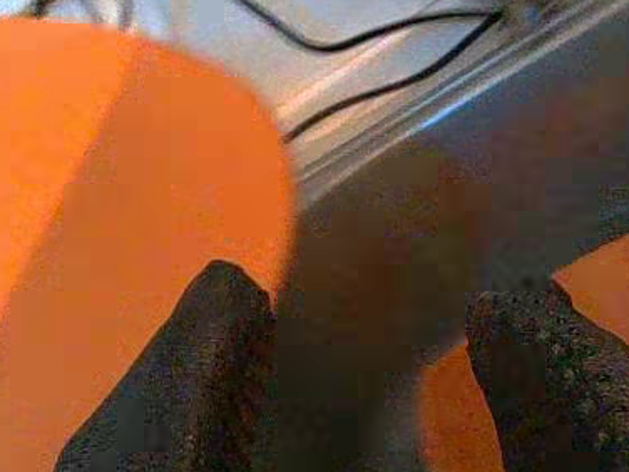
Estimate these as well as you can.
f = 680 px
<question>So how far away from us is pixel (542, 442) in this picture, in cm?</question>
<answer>In this image, the depth of pixel (542, 442) is roughly 7.9 cm.</answer>
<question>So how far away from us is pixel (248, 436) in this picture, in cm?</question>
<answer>In this image, the depth of pixel (248, 436) is roughly 8.0 cm.</answer>
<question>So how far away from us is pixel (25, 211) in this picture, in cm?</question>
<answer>In this image, the depth of pixel (25, 211) is roughly 21.4 cm.</answer>
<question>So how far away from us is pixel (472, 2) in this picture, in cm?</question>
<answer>In this image, the depth of pixel (472, 2) is roughly 43.9 cm.</answer>
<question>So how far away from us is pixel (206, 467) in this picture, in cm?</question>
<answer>In this image, the depth of pixel (206, 467) is roughly 6.6 cm.</answer>
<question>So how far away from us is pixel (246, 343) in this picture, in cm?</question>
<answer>In this image, the depth of pixel (246, 343) is roughly 8.5 cm.</answer>
